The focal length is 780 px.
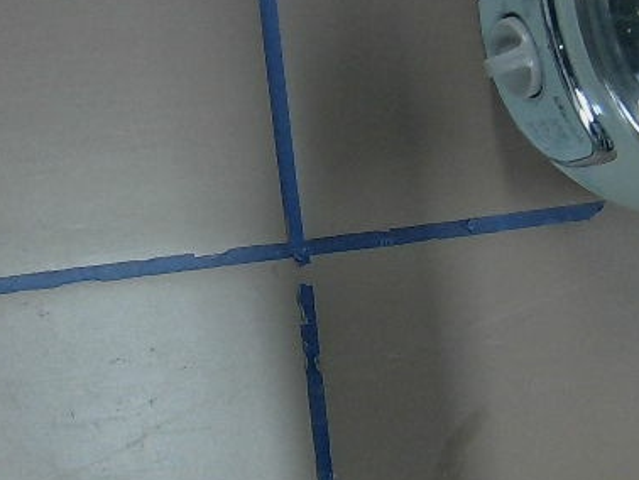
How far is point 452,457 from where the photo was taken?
19.49 inches

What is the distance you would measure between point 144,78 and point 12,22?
8.0 cm

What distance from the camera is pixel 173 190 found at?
457 mm

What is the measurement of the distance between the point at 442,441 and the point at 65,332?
0.798 feet

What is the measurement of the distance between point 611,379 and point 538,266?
0.286 feet

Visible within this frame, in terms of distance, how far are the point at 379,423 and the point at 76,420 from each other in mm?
188

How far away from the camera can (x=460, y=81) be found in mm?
465

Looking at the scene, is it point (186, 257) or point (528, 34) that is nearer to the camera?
point (528, 34)

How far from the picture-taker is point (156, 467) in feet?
1.565

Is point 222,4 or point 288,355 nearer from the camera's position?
point 222,4

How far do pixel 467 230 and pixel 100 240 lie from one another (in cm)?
21.9

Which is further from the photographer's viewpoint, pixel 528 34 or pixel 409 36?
pixel 409 36

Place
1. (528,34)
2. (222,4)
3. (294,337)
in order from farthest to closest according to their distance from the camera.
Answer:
1. (294,337)
2. (222,4)
3. (528,34)

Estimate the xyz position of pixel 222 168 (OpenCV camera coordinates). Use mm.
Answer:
(-57, -42, 458)

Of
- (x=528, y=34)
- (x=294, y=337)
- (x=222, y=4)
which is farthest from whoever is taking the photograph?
(x=294, y=337)

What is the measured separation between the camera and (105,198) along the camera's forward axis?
454 mm

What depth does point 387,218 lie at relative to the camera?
0.472 meters

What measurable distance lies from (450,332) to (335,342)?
2.78 inches

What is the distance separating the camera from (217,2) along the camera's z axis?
0.446 meters

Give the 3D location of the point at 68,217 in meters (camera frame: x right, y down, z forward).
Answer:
(-0.148, -0.014, 0.453)

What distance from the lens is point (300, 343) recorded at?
47.6 centimetres

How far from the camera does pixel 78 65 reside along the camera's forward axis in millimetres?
442

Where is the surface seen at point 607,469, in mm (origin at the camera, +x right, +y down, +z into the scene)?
(182, 146, 506)
